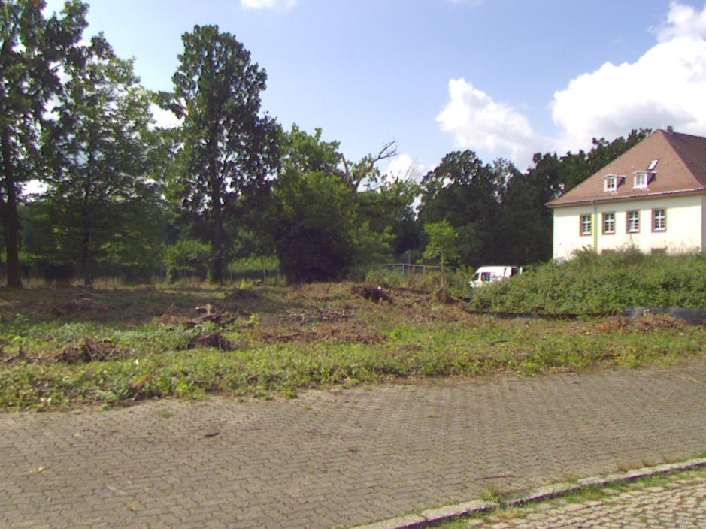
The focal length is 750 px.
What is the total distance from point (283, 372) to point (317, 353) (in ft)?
6.62

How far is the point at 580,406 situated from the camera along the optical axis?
932cm

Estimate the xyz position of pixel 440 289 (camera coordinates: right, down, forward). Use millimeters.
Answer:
(4792, 1364, 43099)

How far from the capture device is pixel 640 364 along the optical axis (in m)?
13.5

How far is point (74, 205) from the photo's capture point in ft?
157

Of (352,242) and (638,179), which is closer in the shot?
(352,242)

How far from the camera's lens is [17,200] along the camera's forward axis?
41.1m

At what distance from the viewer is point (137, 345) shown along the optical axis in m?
13.8

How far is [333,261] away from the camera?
67742mm

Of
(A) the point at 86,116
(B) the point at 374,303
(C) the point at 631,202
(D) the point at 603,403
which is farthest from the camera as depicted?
(C) the point at 631,202

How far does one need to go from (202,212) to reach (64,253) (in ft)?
56.3

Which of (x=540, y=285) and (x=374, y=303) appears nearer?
(x=374, y=303)

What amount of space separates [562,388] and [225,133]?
58.0 meters

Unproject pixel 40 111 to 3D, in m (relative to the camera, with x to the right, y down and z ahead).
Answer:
(-22.88, -10.79, 52.26)

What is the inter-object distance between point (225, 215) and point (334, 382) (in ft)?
173

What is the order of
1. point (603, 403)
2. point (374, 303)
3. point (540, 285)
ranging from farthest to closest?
point (540, 285) > point (374, 303) > point (603, 403)

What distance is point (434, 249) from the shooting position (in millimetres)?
48017

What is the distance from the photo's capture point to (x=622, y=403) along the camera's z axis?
963 cm

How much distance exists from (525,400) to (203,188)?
54.1 meters

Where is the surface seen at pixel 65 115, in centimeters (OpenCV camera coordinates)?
(-2116, -1055, 5264)

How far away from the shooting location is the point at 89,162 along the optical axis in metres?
46.7

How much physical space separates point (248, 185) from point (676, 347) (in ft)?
176

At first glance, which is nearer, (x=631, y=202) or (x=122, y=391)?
(x=122, y=391)
